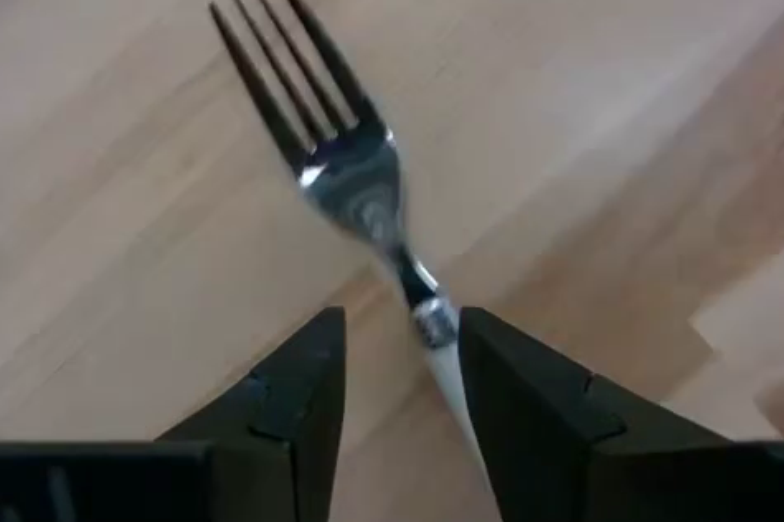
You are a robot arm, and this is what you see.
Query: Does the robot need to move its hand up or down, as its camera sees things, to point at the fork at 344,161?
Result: Up
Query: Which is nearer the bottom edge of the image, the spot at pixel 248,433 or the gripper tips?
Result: The spot at pixel 248,433
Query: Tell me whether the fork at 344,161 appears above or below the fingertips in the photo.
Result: Above
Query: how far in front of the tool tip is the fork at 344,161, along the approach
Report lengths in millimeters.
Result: 25 mm
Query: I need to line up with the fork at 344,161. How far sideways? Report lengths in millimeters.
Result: 14 mm to the left
